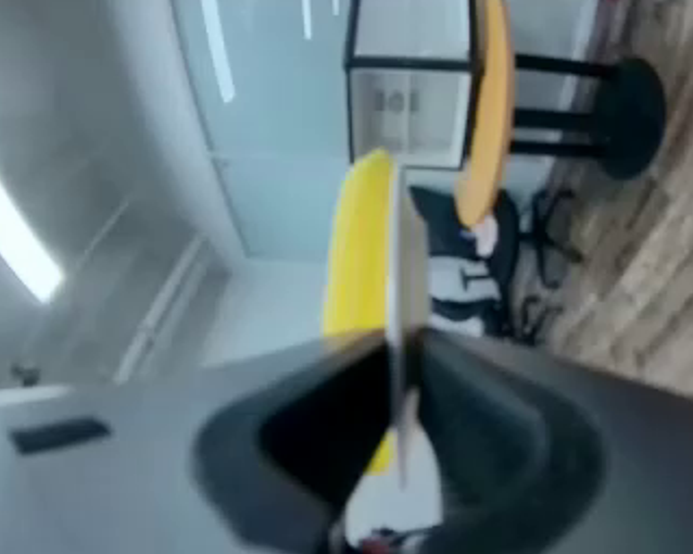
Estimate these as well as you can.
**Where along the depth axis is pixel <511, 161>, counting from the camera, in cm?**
Close to 176.9cm.

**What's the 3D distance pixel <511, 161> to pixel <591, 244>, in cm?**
It's about 73.6cm.

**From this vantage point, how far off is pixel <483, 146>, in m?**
Approximately 0.926m.

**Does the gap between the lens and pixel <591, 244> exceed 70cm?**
Yes.

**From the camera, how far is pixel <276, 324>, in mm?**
The camera is 2697mm from pixel <276, 324>.

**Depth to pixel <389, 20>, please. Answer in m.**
Close to 0.821m.

